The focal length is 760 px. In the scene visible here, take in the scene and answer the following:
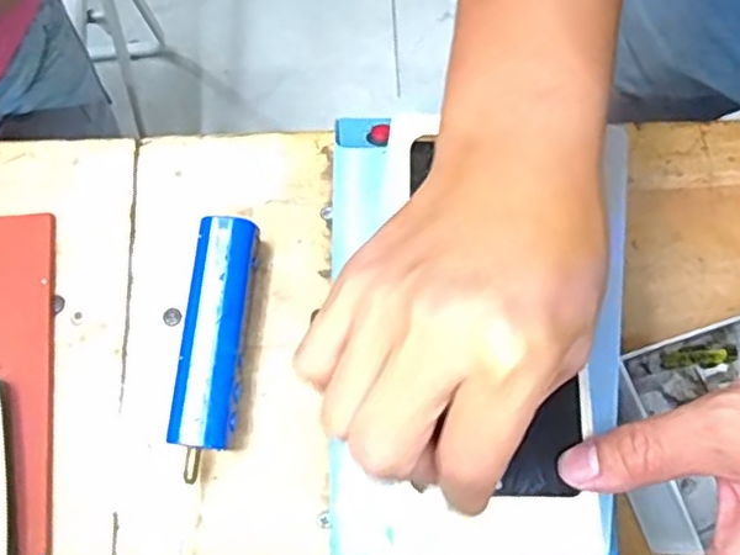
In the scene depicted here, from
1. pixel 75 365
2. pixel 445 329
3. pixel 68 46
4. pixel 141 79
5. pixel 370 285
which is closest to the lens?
pixel 445 329

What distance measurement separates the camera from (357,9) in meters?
1.298

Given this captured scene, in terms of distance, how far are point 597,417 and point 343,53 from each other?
1.071 m

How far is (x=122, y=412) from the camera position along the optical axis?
0.423 m

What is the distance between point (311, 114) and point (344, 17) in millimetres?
190

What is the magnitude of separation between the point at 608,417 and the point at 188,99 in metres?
1.059

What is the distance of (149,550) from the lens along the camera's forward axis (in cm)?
40.2

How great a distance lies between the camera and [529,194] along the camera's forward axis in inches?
9.88

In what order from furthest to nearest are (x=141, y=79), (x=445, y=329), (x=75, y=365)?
(x=141, y=79)
(x=75, y=365)
(x=445, y=329)

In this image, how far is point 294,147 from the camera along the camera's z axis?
0.472 metres

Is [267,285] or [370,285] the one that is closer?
[370,285]

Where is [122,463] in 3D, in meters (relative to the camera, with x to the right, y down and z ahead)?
(-0.137, 0.103, 0.414)

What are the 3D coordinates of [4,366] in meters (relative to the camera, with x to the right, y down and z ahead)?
(-0.206, 0.050, 0.420)

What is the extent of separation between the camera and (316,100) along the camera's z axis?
1.251 m

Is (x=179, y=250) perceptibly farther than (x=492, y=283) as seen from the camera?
Yes

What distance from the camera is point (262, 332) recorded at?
1.445ft

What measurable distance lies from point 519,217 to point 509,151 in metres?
0.027

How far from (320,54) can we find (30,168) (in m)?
0.882

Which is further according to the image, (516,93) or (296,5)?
(296,5)

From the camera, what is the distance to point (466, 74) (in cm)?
27.4

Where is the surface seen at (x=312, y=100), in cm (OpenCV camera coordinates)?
(-9.5, -29.4, 125.1)

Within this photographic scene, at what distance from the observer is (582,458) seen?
0.290 metres

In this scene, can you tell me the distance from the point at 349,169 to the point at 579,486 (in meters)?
0.191
